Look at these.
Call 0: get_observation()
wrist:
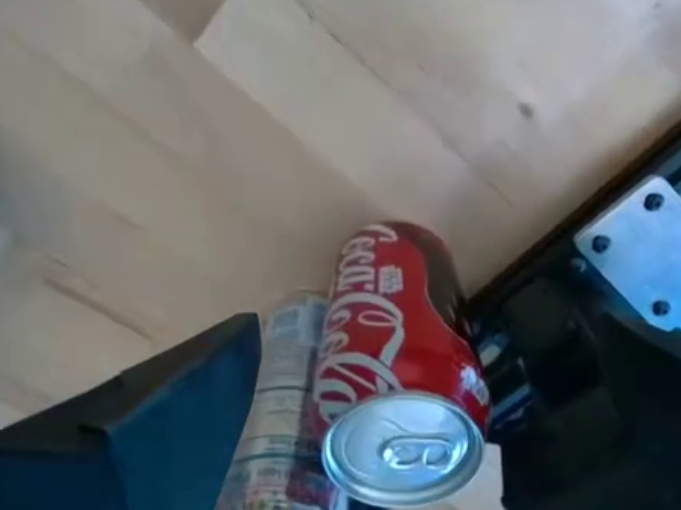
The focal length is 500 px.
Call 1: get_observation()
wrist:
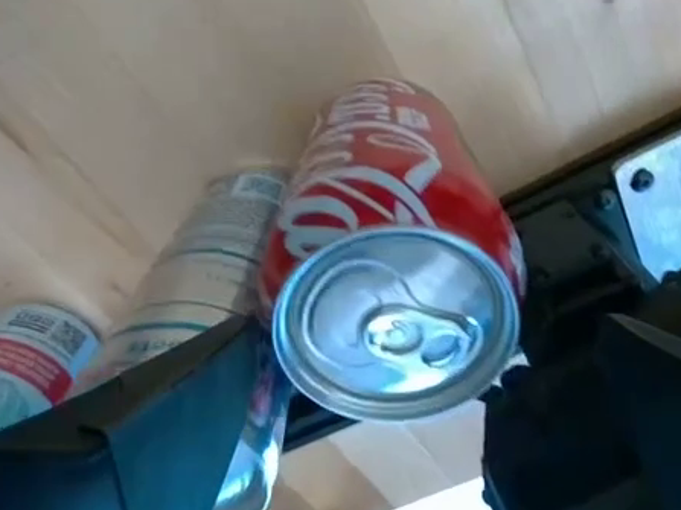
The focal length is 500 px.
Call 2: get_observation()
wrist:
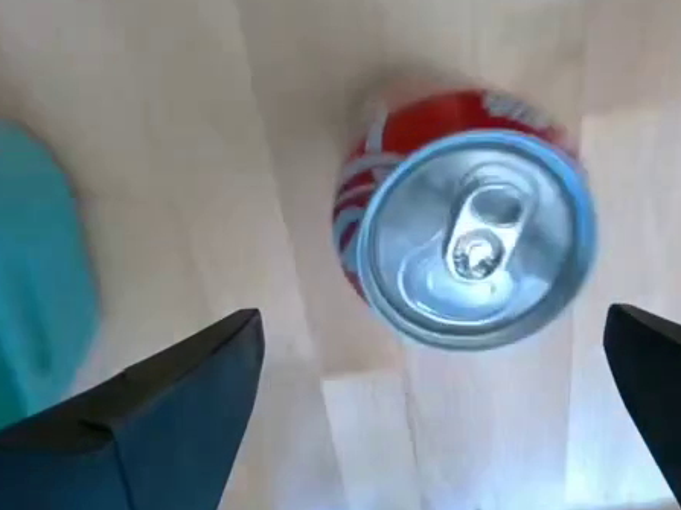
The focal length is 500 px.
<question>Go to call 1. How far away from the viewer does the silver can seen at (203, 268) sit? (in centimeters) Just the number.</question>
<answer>15.2</answer>
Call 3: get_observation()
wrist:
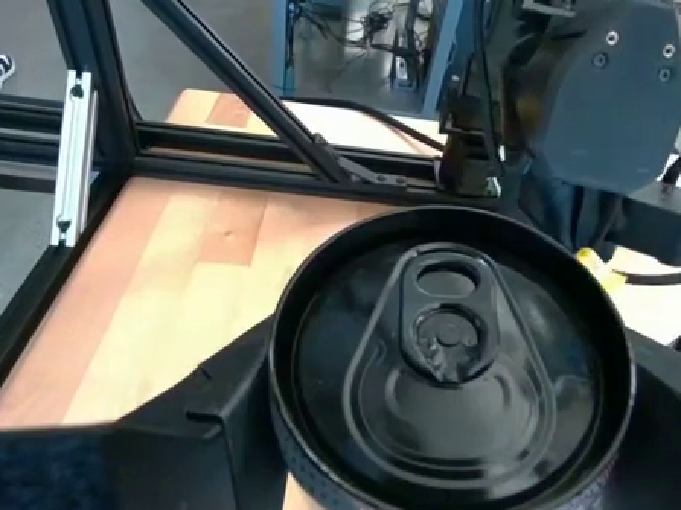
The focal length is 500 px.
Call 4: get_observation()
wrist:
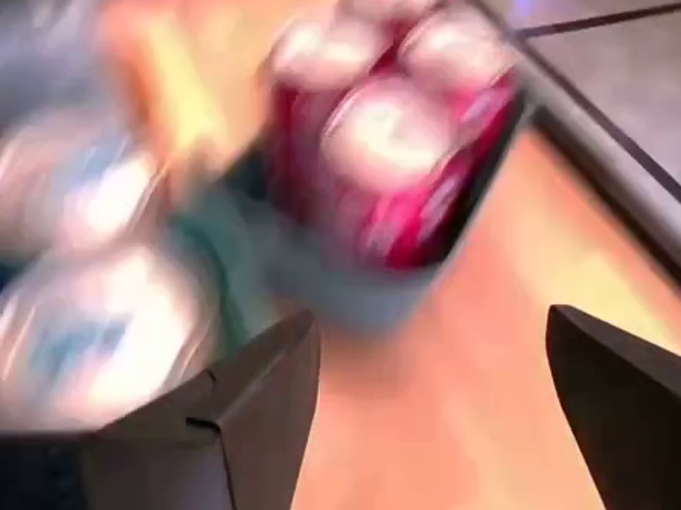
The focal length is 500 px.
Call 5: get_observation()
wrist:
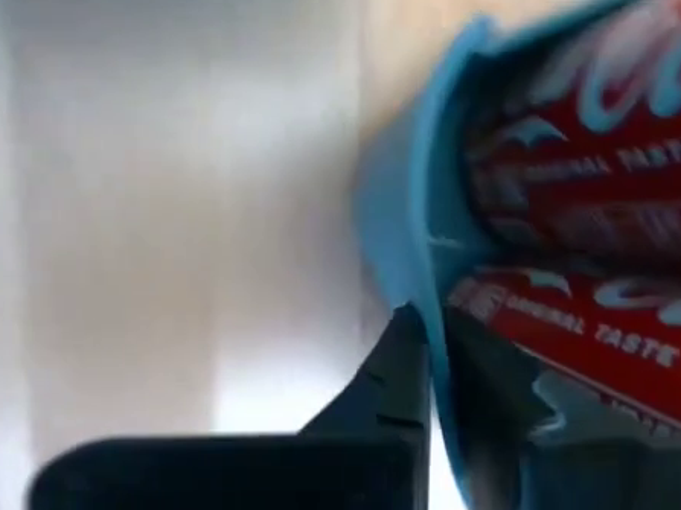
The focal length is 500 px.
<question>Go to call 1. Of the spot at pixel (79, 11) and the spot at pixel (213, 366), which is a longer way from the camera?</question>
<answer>spot at pixel (79, 11)</answer>
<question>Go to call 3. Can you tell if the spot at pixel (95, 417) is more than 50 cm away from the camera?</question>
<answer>no</answer>
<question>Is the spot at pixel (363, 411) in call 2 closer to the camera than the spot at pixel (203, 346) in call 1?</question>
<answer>no</answer>
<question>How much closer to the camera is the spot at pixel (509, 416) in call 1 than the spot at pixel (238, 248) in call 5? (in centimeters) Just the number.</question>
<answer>2.1</answer>
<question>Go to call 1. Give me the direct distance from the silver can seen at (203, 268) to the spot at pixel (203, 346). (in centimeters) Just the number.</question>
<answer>6.7</answer>
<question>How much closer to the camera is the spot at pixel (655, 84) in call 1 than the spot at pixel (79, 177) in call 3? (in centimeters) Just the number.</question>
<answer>27.2</answer>
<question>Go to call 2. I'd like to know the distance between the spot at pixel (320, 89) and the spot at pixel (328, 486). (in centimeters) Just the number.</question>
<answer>23.5</answer>
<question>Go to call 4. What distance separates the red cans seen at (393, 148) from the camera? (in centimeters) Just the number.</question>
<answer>19.9</answer>
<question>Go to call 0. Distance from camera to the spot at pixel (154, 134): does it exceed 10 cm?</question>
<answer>yes</answer>
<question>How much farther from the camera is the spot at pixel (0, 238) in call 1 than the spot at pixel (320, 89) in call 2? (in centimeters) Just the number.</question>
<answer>3.5</answer>
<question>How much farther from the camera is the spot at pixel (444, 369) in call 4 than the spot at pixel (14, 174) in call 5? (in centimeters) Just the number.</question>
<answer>13.8</answer>
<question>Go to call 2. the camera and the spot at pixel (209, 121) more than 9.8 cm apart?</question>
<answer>yes</answer>
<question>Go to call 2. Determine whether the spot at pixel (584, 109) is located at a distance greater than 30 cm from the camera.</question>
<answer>no</answer>
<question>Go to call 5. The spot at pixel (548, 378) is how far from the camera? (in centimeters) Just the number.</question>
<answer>7.2</answer>
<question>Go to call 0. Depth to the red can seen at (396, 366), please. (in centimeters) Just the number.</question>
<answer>16.3</answer>
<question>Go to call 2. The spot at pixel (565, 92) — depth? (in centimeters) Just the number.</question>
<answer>20.7</answer>
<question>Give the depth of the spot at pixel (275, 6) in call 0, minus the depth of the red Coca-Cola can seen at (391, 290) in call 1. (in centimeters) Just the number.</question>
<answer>11.1</answer>
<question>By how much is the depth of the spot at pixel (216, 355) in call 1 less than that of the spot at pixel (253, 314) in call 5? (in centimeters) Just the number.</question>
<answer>6.9</answer>
